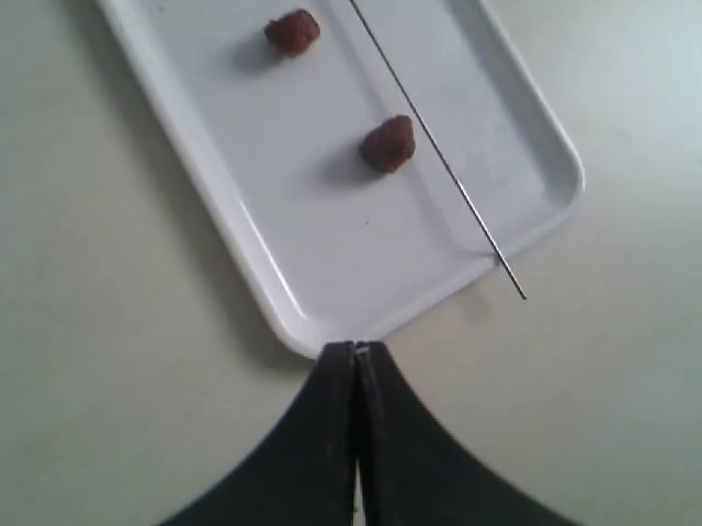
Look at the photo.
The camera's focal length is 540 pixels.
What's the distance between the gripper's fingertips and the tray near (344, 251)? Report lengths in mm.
150 mm
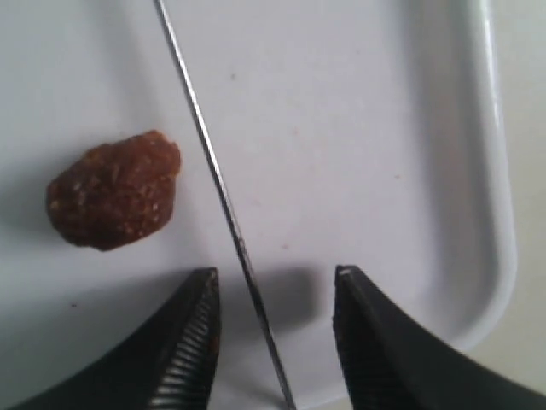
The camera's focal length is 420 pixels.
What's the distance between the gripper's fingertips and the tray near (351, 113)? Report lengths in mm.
56 mm
